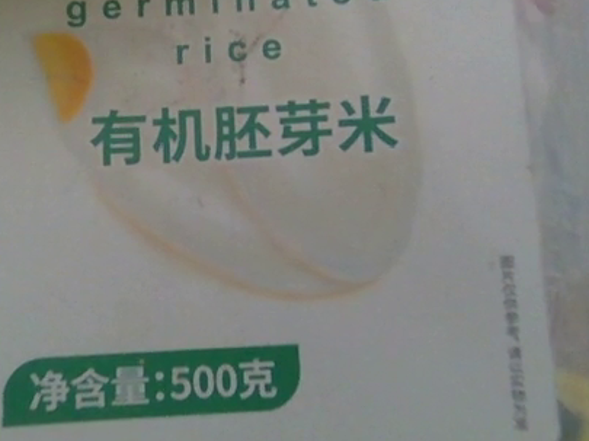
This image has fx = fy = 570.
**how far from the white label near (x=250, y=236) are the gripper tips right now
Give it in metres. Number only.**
0.038

